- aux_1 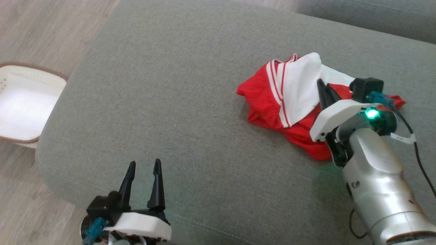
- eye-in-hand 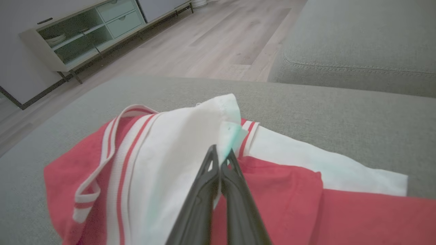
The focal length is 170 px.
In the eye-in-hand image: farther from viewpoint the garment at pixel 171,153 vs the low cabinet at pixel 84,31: low cabinet
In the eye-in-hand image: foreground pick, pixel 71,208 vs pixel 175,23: pixel 71,208
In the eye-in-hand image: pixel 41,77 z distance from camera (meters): 1.5
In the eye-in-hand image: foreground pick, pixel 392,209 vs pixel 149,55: pixel 392,209
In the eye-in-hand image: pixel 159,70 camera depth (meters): 1.3
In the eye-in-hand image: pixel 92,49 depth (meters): 1.5
